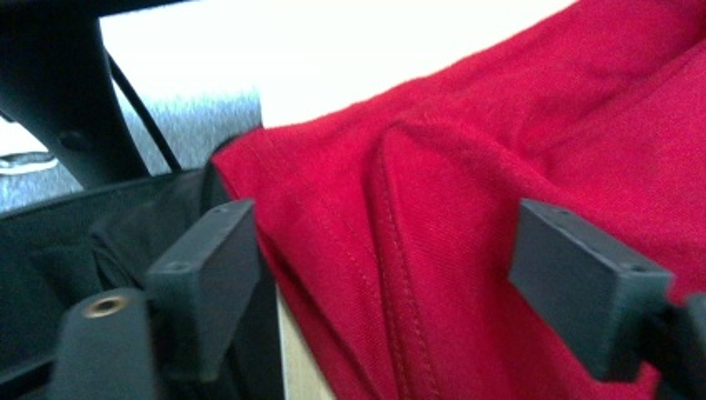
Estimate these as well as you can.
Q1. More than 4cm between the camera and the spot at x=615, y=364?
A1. Yes

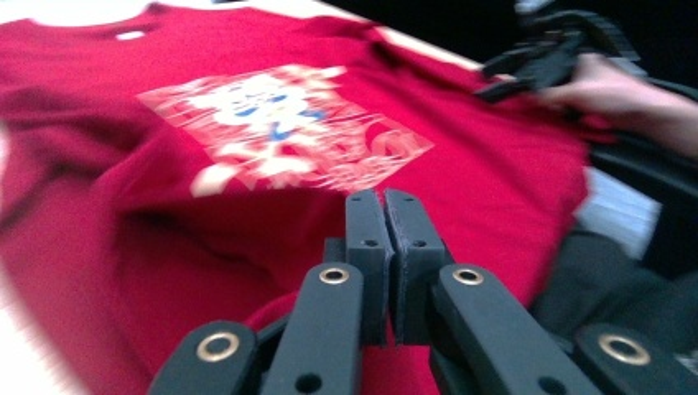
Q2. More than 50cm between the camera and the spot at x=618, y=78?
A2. No

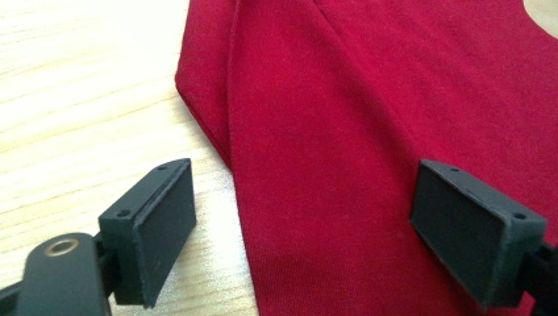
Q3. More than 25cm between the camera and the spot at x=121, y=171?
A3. No

